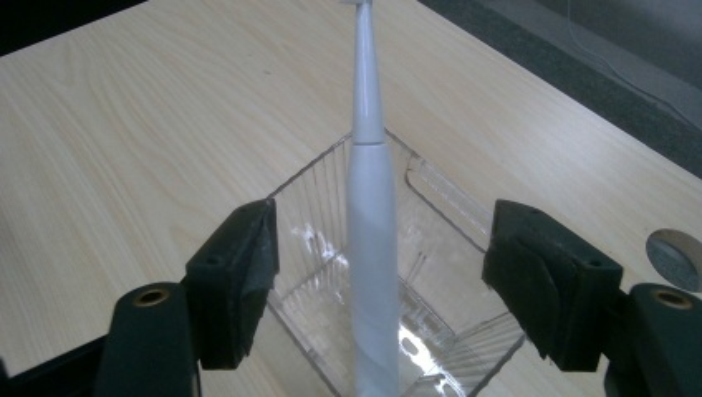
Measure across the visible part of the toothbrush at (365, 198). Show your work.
Real size ~ 2.2 cm
Edge pixels: (346, 199), (394, 198)
Apparent size = sqrt((394 - 346)**2 + (199 - 198)**2) = 48 px
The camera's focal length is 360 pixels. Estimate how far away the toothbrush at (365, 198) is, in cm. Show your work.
Distance = focal length * real size / apparent size = 360 * 2.2 / 48 = 16.5 cm
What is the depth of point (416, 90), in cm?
34.7
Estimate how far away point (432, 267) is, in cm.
21.2
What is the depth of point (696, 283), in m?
0.259
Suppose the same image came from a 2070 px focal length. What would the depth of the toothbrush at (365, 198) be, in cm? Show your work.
Distance = focal length * real size / apparent size = 2070 * 2.2 / 48 = 94.9 cm
